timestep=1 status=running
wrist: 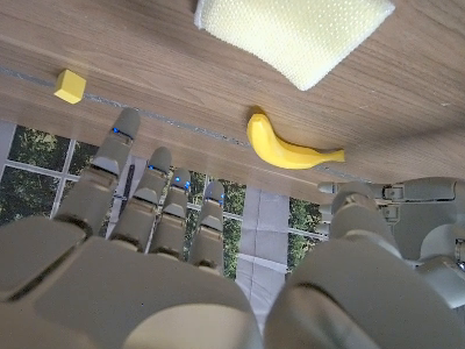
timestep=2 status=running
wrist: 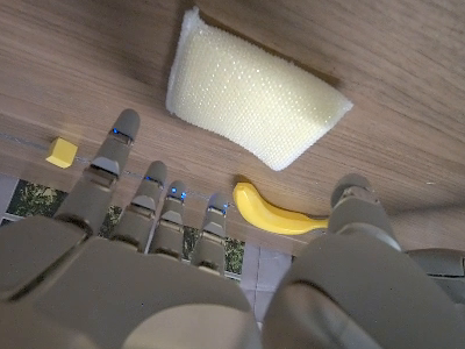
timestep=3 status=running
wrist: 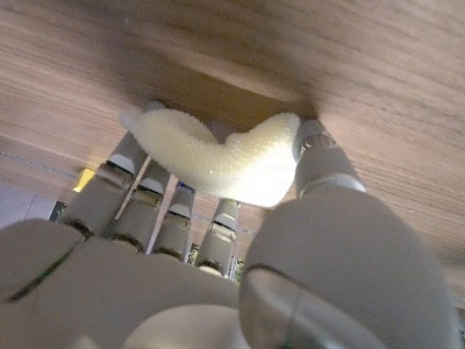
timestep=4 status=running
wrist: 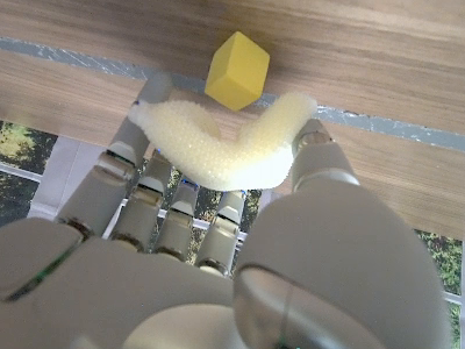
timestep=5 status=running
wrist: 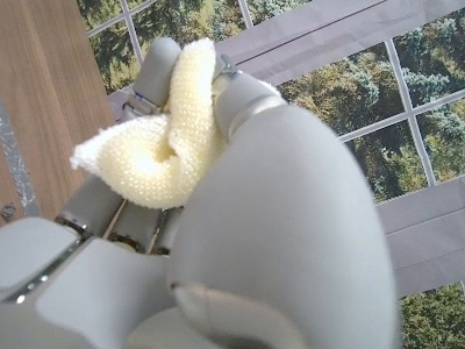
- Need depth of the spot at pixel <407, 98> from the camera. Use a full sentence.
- The spot at pixel <407, 98> appears at a camera distance of 463 mm.
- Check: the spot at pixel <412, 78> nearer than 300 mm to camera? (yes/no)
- No
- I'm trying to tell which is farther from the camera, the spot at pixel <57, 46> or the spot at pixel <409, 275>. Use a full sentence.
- Depth comparison of the spot at pixel <57, 46> and the spot at pixel <409, 275>: the farther is the spot at pixel <409, 275>.
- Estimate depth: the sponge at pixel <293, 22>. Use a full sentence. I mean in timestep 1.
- The sponge at pixel <293, 22> sits 175 mm from the camera.
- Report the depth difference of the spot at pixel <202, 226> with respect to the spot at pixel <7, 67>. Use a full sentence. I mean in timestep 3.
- Along the optical axis, the spot at pixel <202, 226> is offset behind the spot at pixel <7, 67> by 272 mm.
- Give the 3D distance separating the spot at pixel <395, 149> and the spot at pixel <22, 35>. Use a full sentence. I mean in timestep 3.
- Taking depth into account, the spot at pixel <395, 149> and the spot at pixel <22, 35> are 219 mm apart.
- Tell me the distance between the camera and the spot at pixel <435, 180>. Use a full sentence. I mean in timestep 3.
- The camera depth at the spot at pixel <435, 180> is 179 mm.
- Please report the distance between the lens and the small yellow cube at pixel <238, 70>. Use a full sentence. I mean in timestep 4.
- Relative to the camera, the small yellow cube at pixel <238, 70> sits at a depth of 142 mm.
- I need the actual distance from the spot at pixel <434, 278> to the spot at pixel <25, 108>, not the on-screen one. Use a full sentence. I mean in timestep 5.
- distance from the spot at pixel <434, 278> to the spot at pixel <25, 108> is roughly 626 mm
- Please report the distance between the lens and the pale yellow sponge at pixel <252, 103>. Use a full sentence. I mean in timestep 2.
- From where the picture was taken, the pale yellow sponge at pixel <252, 103> is about 164 mm away.
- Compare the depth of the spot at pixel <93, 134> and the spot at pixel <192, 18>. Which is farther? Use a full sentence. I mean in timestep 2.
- Between the spot at pixel <93, 134> and the spot at pixel <192, 18>, the one lying at greater depth is the spot at pixel <93, 134>.
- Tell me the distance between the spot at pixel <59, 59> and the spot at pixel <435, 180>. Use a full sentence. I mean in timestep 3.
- The actual distance between the spot at pixel <59, 59> and the spot at pixel <435, 180> is close to 242 mm.
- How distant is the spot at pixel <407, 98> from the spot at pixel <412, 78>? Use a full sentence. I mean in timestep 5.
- In the real scene, the spot at pixel <412, 78> and the spot at pixel <407, 98> are separated by 29 mm, point to point.
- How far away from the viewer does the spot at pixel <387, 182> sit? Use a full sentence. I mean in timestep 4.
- Looking through the camera, the spot at pixel <387, 182> is about 295 mm away.
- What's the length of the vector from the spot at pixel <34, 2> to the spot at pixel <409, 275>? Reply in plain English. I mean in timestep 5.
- Straight-line distance, the spot at pixel <34, 2> to the spot at pixel <409, 275>: 683 mm.
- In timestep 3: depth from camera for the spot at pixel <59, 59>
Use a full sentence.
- The camera is separated from the spot at pixel <59, 59> by 148 mm.
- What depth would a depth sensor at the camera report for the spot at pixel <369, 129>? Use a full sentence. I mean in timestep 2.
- The camera depth at the spot at pixel <369, 129> is 205 mm.
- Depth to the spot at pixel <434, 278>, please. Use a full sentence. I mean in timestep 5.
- Looking through the camera, the spot at pixel <434, 278> is about 461 mm away.
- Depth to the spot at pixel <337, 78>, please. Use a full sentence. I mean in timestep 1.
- Along the camera's viewing axis, the spot at pixel <337, 78> is 256 mm out.
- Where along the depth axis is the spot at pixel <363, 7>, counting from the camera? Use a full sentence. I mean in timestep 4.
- The distance between the lens and the spot at pixel <363, 7> is 119 mm.
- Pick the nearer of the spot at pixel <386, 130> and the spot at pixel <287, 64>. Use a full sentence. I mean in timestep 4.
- Measured from the camera, the closer of the spot at pixel <386, 130> and the spot at pixel <287, 64> is the spot at pixel <287, 64>.
